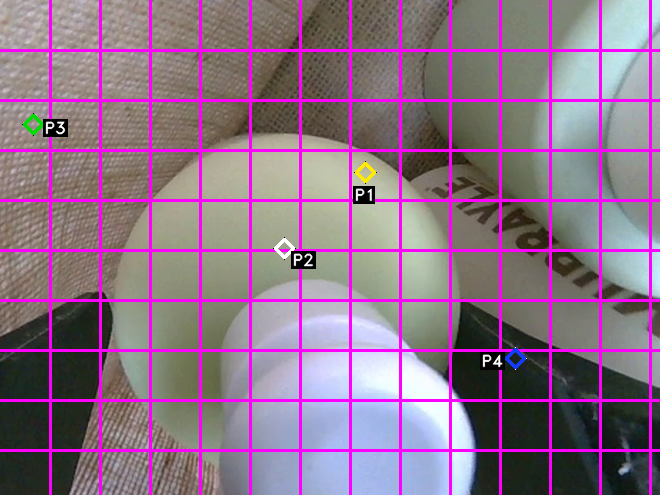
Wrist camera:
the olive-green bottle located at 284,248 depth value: 102 millimetres
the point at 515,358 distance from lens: 103 millimetres
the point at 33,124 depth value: 115 millimetres
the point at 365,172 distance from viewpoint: 110 millimetres
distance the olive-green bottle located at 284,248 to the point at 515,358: 46 millimetres
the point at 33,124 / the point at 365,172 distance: 72 millimetres
